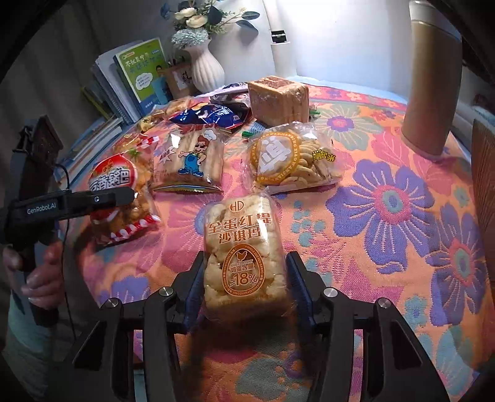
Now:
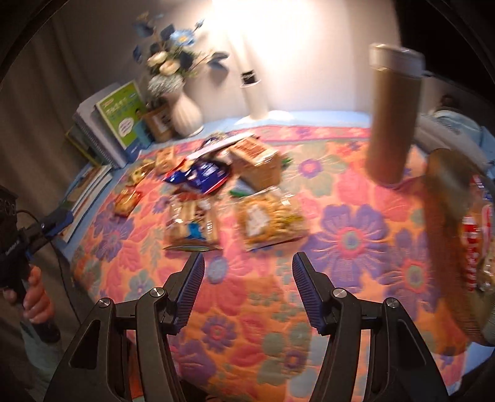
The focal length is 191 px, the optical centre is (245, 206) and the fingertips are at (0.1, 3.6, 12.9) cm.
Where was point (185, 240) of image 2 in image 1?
[178, 176]
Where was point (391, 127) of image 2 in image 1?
[432, 88]
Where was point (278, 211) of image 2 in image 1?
[302, 146]
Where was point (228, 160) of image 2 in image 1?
[246, 103]
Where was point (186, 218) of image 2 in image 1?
[184, 149]
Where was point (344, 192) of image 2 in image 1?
[381, 150]
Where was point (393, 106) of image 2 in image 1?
[434, 63]
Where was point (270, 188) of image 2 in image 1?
[293, 122]
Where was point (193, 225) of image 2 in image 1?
[191, 158]
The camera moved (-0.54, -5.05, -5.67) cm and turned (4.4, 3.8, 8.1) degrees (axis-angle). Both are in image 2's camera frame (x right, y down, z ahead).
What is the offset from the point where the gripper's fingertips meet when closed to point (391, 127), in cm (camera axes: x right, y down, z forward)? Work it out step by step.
Same point in image 1: (432, 88)
Lens distortion: too large to triangulate
Depth by eye ≈ 16.7 cm
Right of the camera ≈ 17.9 cm
Down from the camera ≈ -9.7 cm
From the fingertips = (right, down, depth) - fingertips = (17.9, -9.7, 16.7) - (0.1, 3.6, 12.9) = (17.8, -13.3, 3.8) cm
Between the fingers? no
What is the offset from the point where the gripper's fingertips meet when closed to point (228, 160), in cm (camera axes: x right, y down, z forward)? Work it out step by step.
Same point in image 1: (246, 103)
Lens distortion: too large to triangulate
Depth by eye ≈ 31.6 cm
Right of the camera ≈ -3.0 cm
Down from the camera ≈ -7.9 cm
From the fingertips = (right, down, depth) - fingertips = (-3.0, -7.9, 31.6) - (0.1, 3.6, 12.9) = (-3.1, -11.5, 18.7) cm
Between the fingers? no
